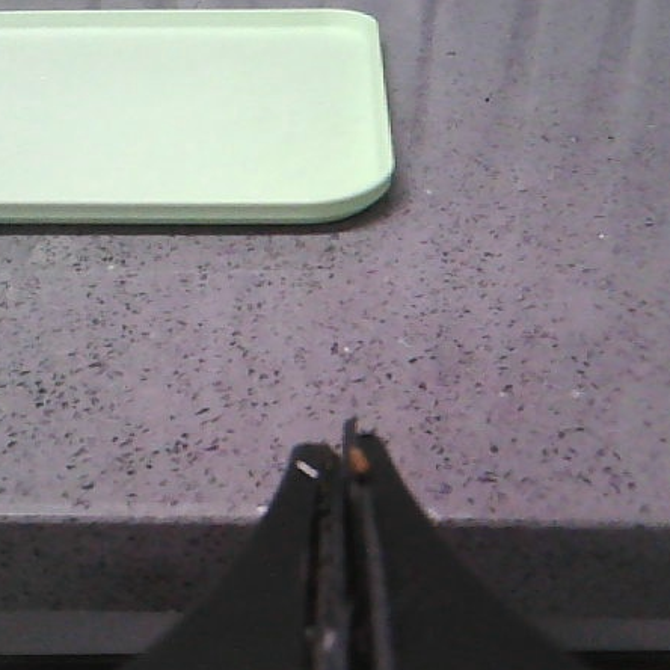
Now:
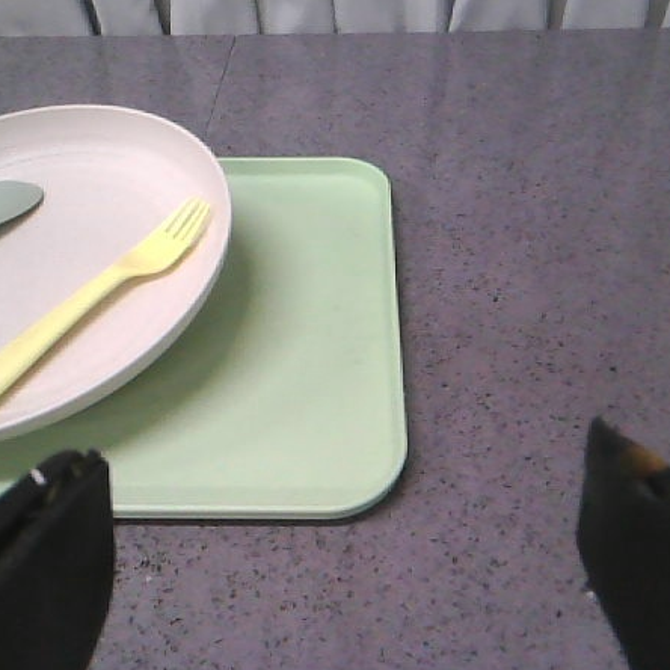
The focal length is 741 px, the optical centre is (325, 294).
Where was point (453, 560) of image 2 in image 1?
[444, 254]
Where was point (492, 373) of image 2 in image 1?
[484, 142]
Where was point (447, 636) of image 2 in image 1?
[437, 301]
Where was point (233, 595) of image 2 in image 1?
[203, 278]
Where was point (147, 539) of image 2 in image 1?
[111, 244]
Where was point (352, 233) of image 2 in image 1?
[339, 61]
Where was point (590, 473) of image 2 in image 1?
on the gripper
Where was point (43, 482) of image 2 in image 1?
on the gripper
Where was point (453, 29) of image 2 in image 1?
out of view
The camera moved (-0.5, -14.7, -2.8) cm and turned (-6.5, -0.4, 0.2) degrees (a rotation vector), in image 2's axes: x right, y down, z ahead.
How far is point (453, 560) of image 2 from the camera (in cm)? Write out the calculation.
In image 1: (444, 254)
Lens distortion: small
Corrected for the turn = (444, 254) rotated by (6.5, 0.4, -0.2) degrees = (451, 168)
Disparity in y = 168 - 560 = -392 px
Pixels from centre = 168 - 294 = -126 px
Depth = (focal length * move down - pixels from centre * move ahead) / disparity = (741 * (-14.7) - (-126) * (-2.8)) / (-392) = (-10892.7 - 352.8) / (-392) = -11245.5 / (-392) = 28.7 cm
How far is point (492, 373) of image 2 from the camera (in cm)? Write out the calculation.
In image 1: (484, 142)
Lens distortion: small
Corrected for the turn = (484, 142) rotated by (6.5, 0.4, -0.2) degrees = (494, 51)
Disparity in y = 51 - 373 = -322 px
Pixels from centre = 51 - 294 = -243 px
Depth = (focal length * move down - pixels from centre * move ahead) / disparity = (741 * (-14.7) - (-243) * (-2.8)) / (-322) = (-10892.7 - 680.4) / (-322) = -11573.1 / (-322) = 35.9 cm
